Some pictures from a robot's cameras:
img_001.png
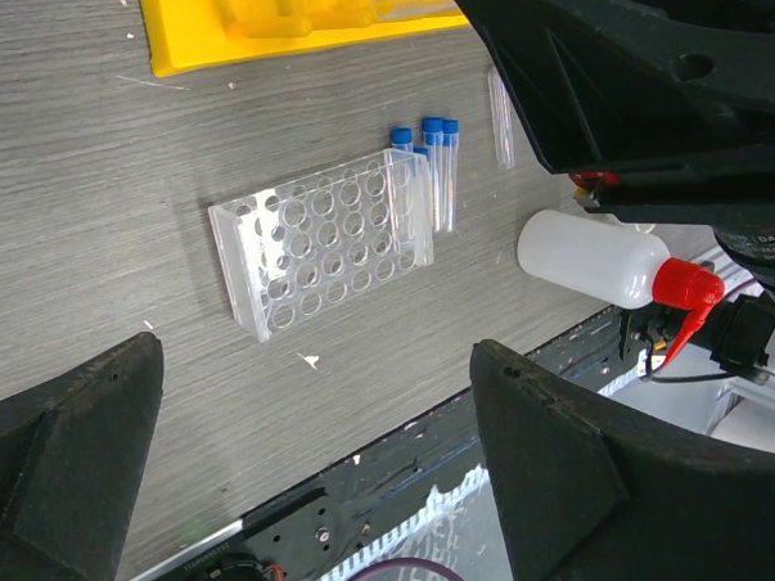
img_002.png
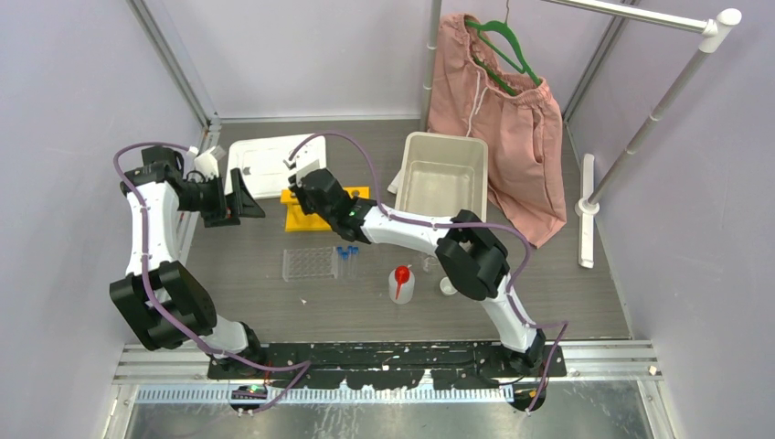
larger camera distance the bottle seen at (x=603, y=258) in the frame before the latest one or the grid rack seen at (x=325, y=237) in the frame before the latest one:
The bottle.
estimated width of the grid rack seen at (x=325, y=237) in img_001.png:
79 millimetres.
